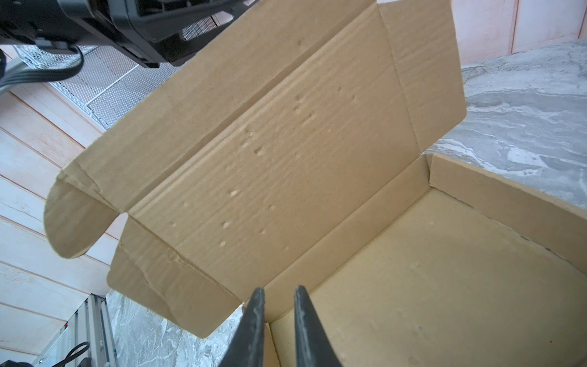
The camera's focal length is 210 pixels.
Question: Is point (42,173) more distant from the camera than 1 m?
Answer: no

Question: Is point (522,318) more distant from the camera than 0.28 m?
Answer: no

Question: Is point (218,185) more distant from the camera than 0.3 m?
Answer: no

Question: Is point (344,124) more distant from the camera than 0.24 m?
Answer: no

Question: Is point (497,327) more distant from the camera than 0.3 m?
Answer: no

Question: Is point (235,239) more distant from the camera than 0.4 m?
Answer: no

